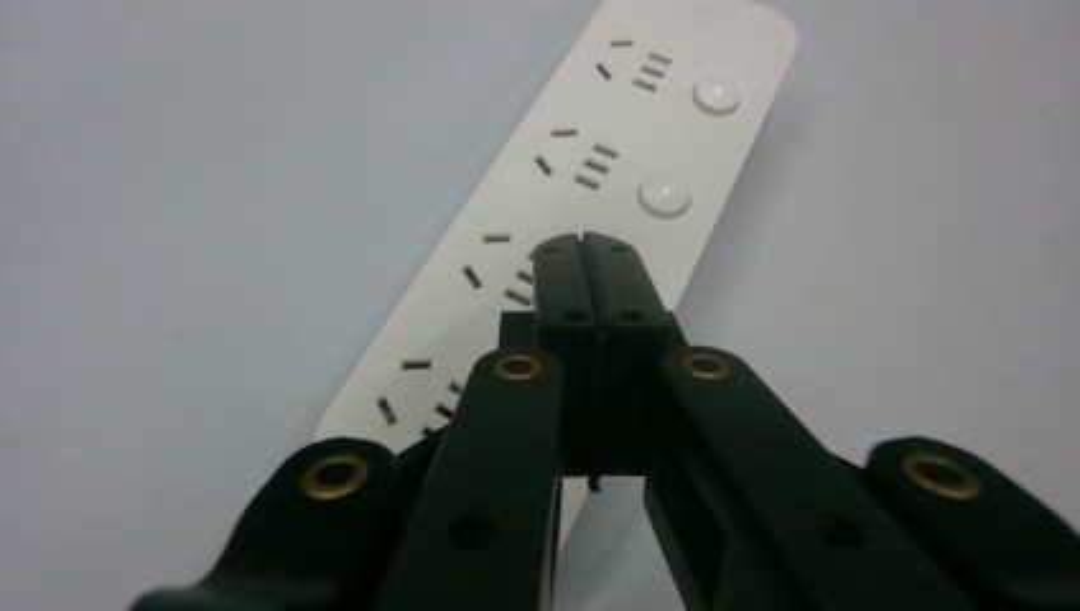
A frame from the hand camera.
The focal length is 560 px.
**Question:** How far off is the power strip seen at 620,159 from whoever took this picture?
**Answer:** 6.9 inches.

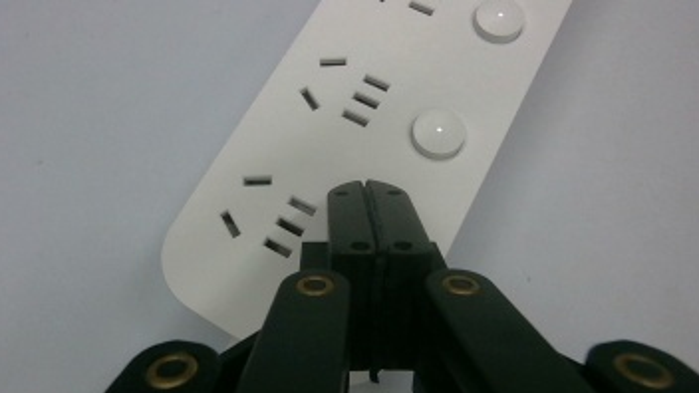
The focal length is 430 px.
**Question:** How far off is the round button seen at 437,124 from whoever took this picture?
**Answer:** 4.9 inches.

